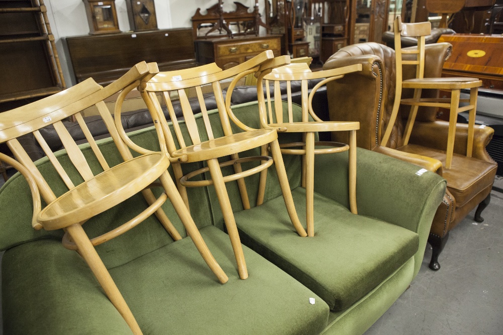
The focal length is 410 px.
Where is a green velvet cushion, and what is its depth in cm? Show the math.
Location: (330, 247)
Edge pixels: (238, 225), (401, 264)
Apparent size = sqrt((401 - 238)^2 + (264 - 225)^2) = 168 px
True size: about 59.0 cm
Depth = focal length * true size / apparent size = 410 * 59.0 / 168 = 144.0 cm
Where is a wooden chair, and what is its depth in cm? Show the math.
Location: (218, 142)
Edge pixels: (188, 70), (246, 277)
Apparent size = sqrt((246 - 188)^2 + (277 - 70)^2) = 215 px
True size: about 76.5 cm
Depth = focal length * true size / apparent size = 410 * 76.5 / 215 = 145.9 cm
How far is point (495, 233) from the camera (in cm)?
212.5
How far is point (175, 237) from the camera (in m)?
1.532
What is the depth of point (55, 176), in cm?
130.9
